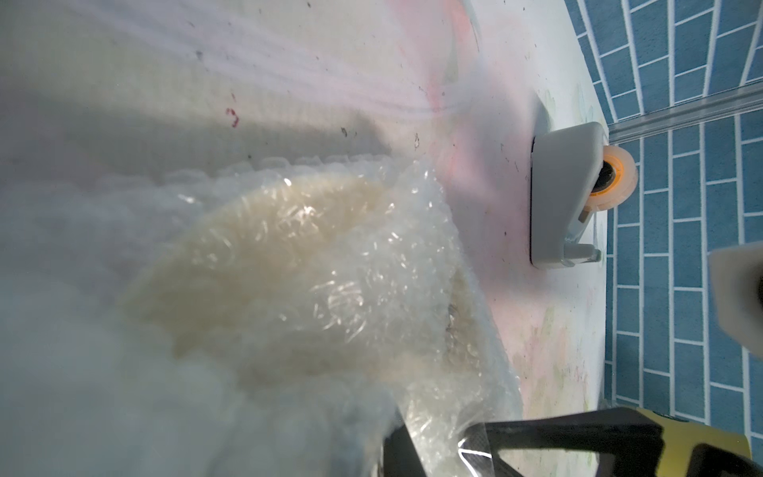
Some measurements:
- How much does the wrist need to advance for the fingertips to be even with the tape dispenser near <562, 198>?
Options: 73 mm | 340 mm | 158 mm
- 158 mm
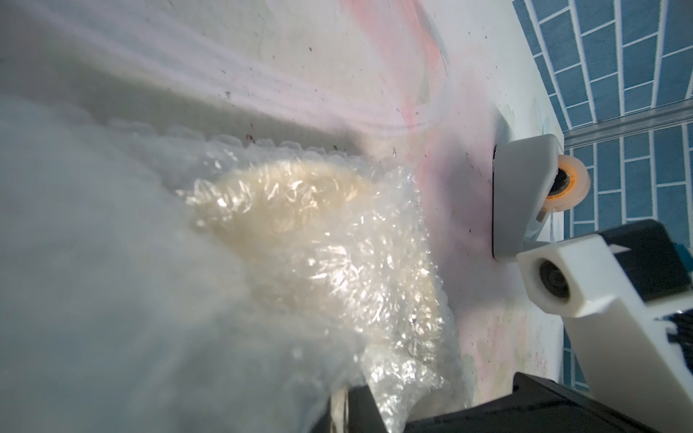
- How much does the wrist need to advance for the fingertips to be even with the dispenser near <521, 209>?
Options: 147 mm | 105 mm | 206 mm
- 147 mm
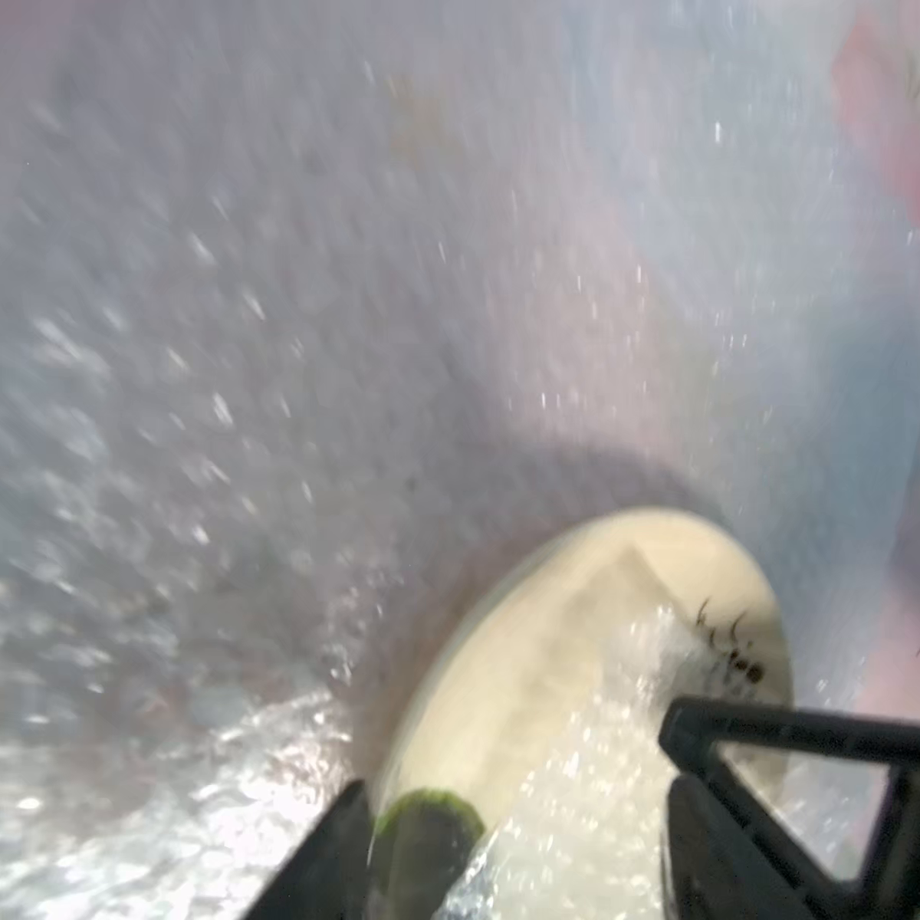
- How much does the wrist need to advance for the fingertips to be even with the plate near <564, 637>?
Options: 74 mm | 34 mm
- 34 mm
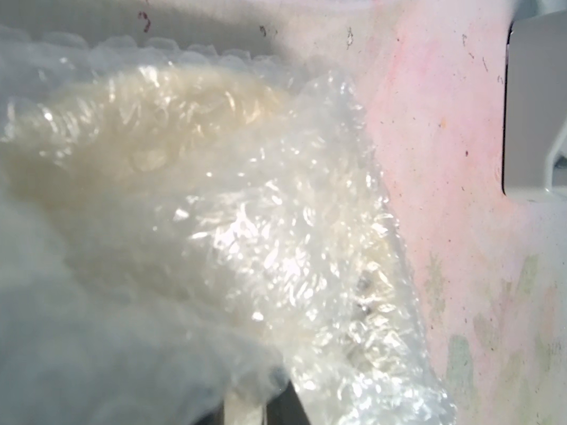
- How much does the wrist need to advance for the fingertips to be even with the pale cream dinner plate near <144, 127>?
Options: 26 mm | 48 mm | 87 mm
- 26 mm
